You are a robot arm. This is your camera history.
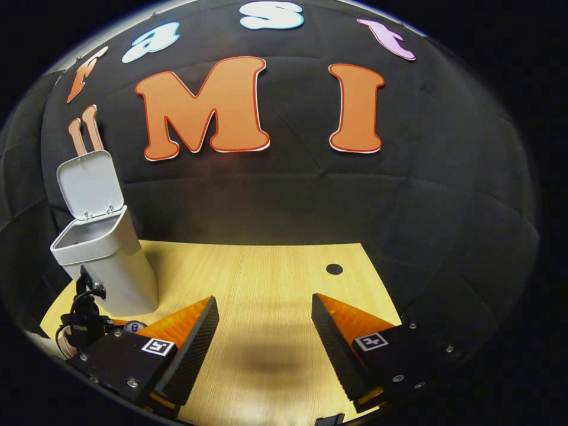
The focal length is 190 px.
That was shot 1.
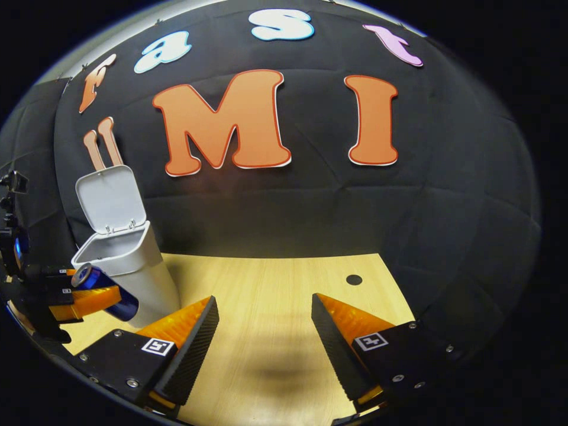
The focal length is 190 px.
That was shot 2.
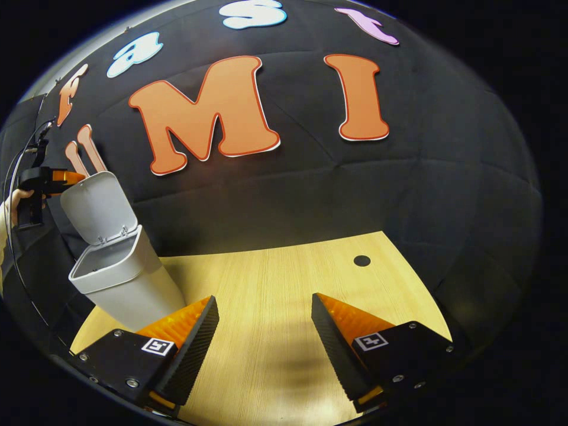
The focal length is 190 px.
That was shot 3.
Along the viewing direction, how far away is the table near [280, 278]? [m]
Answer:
0.524 metres
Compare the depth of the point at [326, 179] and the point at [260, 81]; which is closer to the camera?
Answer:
The point at [260, 81]
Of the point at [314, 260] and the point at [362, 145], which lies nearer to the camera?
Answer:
The point at [362, 145]
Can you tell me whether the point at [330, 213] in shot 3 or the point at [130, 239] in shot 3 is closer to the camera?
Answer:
The point at [130, 239] in shot 3
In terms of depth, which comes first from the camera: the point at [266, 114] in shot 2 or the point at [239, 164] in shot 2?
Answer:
The point at [266, 114] in shot 2
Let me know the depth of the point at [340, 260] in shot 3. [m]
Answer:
0.556 metres
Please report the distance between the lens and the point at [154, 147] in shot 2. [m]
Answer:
0.433 metres
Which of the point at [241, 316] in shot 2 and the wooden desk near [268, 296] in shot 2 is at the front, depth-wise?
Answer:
The point at [241, 316] in shot 2
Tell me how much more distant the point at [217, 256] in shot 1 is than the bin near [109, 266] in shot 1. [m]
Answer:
0.363 metres
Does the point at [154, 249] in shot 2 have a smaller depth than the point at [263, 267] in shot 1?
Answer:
Yes
